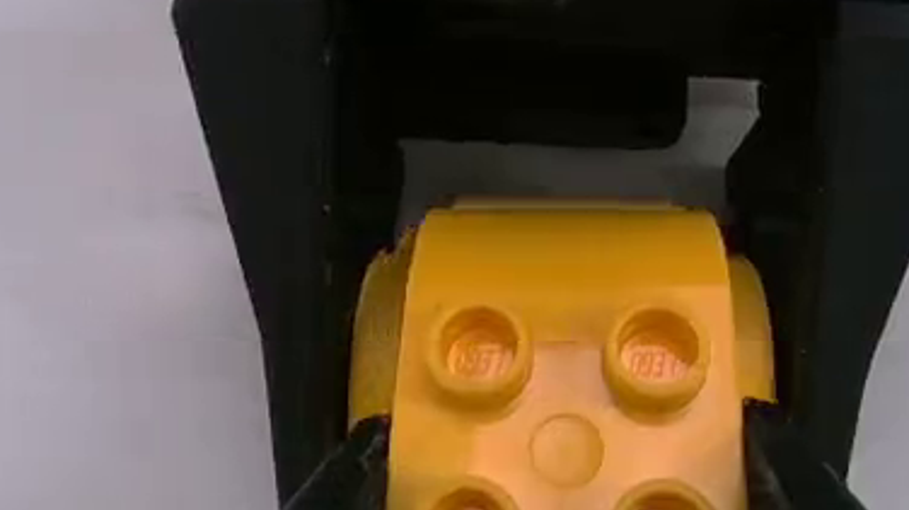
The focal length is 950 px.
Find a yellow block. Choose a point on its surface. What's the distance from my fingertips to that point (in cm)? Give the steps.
Where the fingertips would meet: pixel (567, 460), depth ≈ 9.5 cm
Yellow block: pixel (581, 351), depth ≈ 9.0 cm
Forward = object depth − fingertip depth = 9.0 − 9.5 = -0.5 cm
Right of the fingertips ≈ 0.1 cm
Down from the fingertips ≈ -1.2 cm
Straight-line distance = √(forward² + right² + down²) = √((-0.5)² + 0.1² + (-1.2)²) = 1.3 cm
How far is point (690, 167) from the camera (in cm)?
18.2
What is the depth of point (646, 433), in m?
0.086
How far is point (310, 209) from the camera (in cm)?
11.2
